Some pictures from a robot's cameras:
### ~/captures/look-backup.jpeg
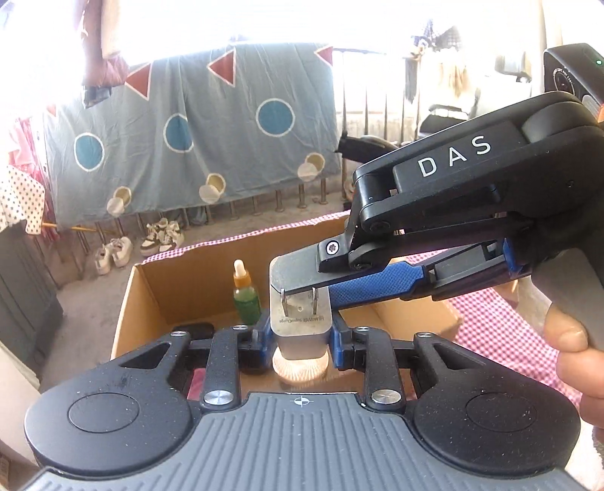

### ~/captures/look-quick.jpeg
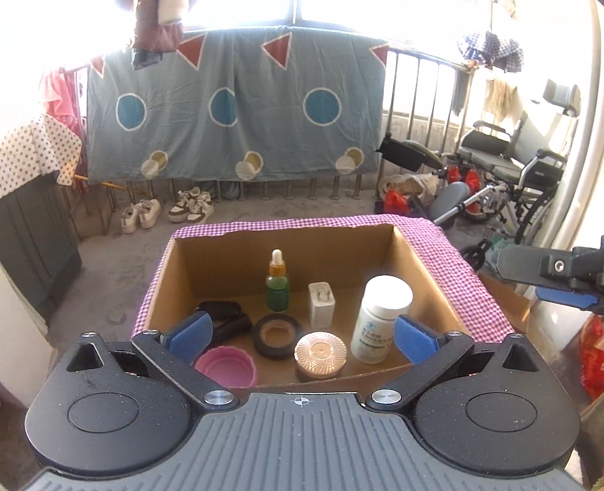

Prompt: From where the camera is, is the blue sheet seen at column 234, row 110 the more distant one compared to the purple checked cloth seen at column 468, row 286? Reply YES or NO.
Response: YES.

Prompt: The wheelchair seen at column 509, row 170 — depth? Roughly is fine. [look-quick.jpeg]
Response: 39 inches.

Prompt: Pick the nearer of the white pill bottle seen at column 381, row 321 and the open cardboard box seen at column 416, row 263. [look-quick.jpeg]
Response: The white pill bottle.

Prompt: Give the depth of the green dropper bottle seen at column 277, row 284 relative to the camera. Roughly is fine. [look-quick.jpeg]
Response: 14 inches.

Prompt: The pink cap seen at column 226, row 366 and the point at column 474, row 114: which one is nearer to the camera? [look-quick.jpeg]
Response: The pink cap seen at column 226, row 366.

